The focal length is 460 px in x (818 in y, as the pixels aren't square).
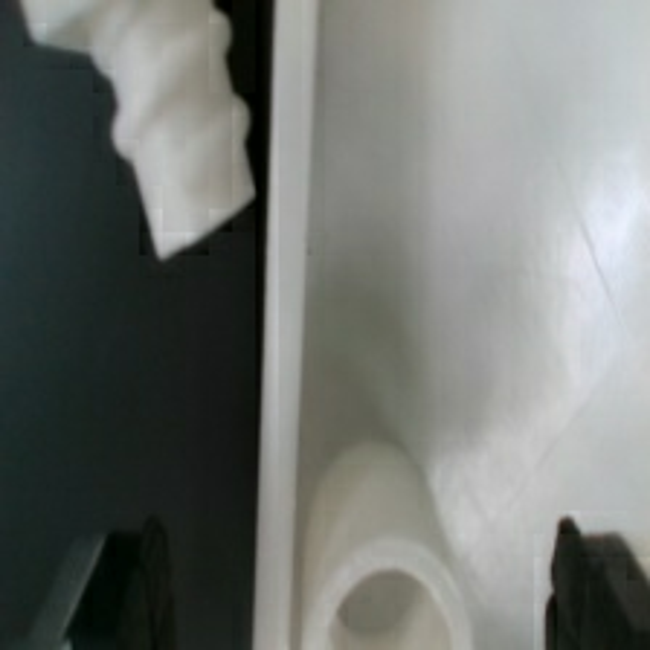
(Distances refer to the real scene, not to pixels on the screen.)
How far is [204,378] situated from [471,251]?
0.07 meters

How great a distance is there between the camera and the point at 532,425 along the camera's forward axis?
0.12 metres

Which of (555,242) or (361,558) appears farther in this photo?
(555,242)

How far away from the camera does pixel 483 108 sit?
4.14 inches

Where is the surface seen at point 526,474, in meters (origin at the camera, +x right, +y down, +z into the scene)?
(0.050, 0.022, 0.118)

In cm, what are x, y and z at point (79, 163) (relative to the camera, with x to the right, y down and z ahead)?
(-5.6, -2.0, 10.4)

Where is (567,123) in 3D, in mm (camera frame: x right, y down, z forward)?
(55, -26, 106)

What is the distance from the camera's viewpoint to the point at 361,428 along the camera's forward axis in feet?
0.37

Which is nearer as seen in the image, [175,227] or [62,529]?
[175,227]

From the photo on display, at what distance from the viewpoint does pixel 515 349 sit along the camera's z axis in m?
0.11

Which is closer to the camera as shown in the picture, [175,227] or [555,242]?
[175,227]

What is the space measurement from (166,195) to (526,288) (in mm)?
83

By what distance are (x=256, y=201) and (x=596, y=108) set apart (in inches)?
3.13

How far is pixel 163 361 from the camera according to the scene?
0.11m

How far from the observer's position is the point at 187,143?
0.08m

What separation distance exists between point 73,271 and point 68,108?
2.1 cm

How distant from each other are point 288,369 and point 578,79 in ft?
0.26

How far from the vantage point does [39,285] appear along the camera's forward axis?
107 mm

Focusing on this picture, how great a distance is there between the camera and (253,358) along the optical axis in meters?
0.11

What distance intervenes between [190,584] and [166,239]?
2.29 inches

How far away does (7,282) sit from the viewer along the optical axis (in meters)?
0.11
